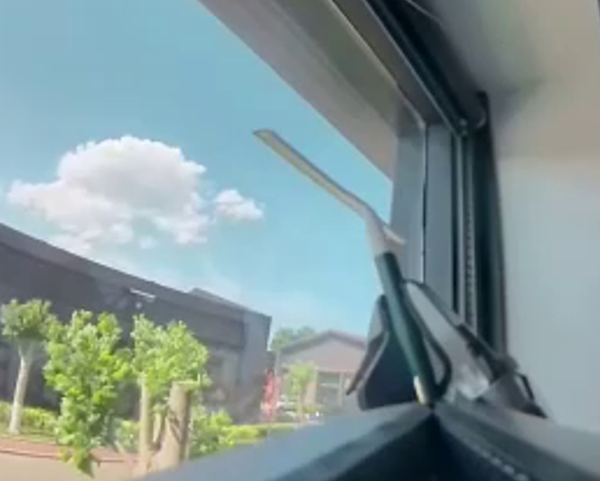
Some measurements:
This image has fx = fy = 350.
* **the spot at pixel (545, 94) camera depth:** 20.6in.
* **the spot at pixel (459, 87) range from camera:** 20.3in.
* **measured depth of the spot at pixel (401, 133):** 26.1in.
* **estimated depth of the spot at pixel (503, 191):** 20.6in.
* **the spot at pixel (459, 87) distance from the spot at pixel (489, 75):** 5.0in.
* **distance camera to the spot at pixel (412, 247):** 21.6in.
